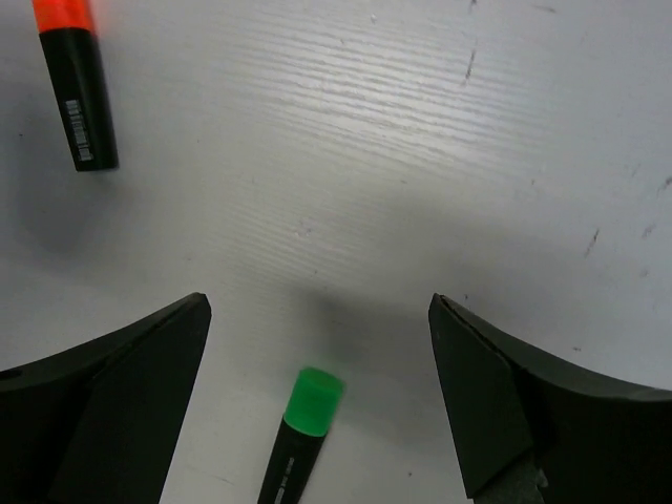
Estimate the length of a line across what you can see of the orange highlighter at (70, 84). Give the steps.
True span ≈ 2.7 cm
Edges: (53, 89), (103, 76)
Span in the image = √((103 − 53)² + (89 − 76)²) = 52 px
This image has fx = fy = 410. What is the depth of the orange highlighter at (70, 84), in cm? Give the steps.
Depth = focal length × true span ÷ span in the image = 410 × 2.7 ÷ 52 = 21.3 cm
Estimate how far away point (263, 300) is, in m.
0.240
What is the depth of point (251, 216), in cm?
23.1
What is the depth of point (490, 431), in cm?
9.3
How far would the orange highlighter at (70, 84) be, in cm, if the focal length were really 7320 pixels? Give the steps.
Depth = focal length × true span ÷ span in the image = 7320 × 2.7 ÷ 52 = 380.1 cm
